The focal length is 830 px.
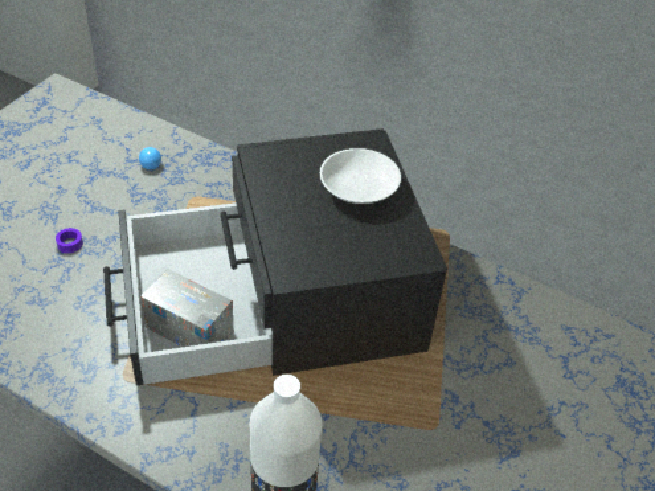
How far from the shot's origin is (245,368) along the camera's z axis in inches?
52.60

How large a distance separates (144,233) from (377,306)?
0.475m

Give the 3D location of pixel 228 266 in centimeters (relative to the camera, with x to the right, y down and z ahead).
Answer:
(-17.7, 3.8, 148.3)

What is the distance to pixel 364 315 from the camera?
1.282 metres

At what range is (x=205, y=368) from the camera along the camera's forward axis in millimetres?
1312

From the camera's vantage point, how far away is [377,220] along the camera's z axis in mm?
1315

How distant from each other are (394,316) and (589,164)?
1.648m

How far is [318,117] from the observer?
283.3 cm

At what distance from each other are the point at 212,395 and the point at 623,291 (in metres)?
1.448

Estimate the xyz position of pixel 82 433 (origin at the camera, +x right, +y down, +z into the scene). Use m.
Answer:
(-0.369, 0.283, 1.250)

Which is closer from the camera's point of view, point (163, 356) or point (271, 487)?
point (271, 487)

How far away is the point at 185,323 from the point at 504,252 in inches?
53.28

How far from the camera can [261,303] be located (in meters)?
1.263

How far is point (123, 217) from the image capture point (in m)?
1.440

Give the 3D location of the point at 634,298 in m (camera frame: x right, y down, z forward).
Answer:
(0.845, 0.146, 2.335)

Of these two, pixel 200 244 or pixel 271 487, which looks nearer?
pixel 271 487

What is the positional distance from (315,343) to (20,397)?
469 mm

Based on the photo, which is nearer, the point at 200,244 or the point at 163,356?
the point at 163,356

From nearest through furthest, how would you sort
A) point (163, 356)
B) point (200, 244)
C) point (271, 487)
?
1. point (271, 487)
2. point (163, 356)
3. point (200, 244)

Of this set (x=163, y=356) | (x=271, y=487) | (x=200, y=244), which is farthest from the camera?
(x=200, y=244)

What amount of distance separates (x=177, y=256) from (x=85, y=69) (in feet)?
5.069

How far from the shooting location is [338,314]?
1.264 m

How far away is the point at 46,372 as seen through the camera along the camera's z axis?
4.338 feet
